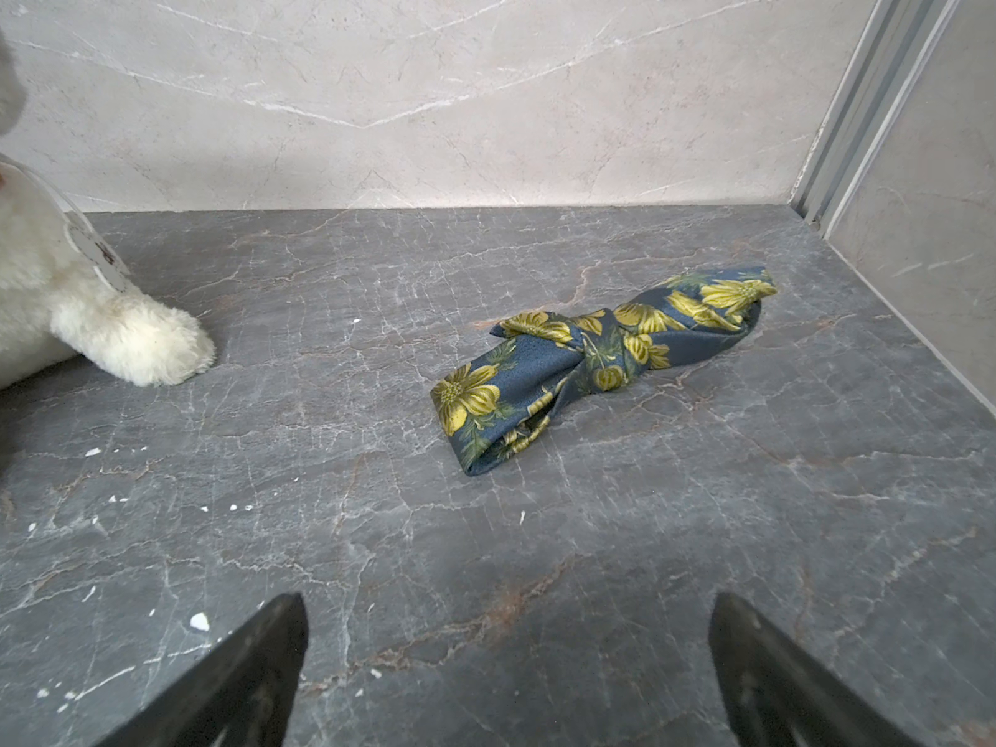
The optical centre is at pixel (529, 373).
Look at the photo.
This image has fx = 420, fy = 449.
1. vector from the fingertips to the white plush dog, camera axes (x forward, y right, z down), in centimeters?
(9.6, -22.8, -9.2)
